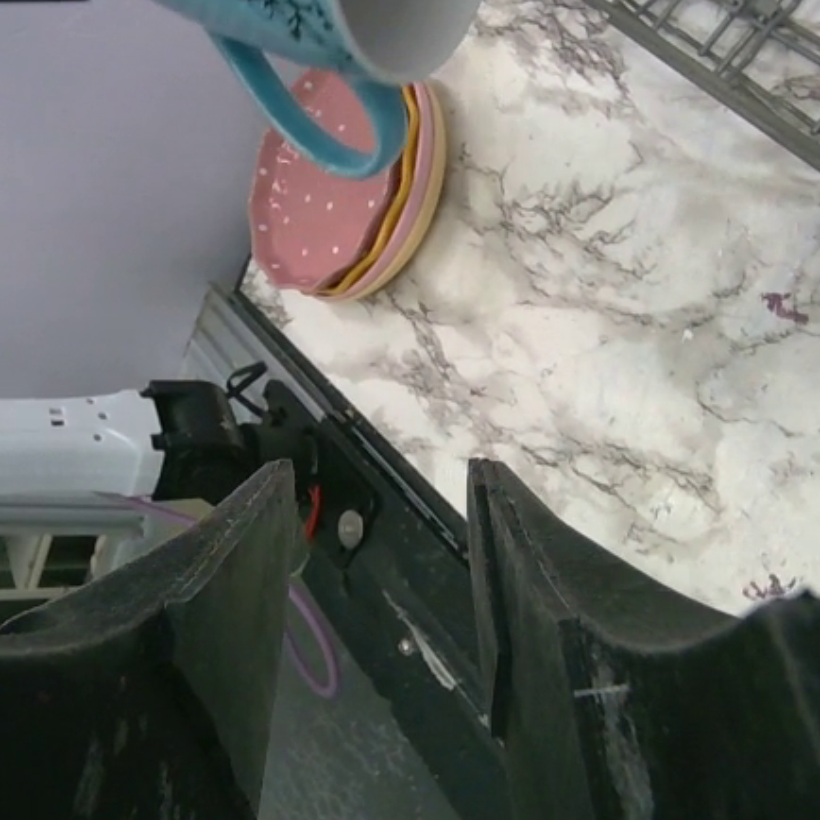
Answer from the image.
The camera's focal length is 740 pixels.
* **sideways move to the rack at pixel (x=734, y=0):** 0.179m to the right
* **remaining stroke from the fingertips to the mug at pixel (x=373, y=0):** 0.133m
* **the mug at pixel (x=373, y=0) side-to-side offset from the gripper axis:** 0.005m to the left
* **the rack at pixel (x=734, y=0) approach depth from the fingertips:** 0.327m
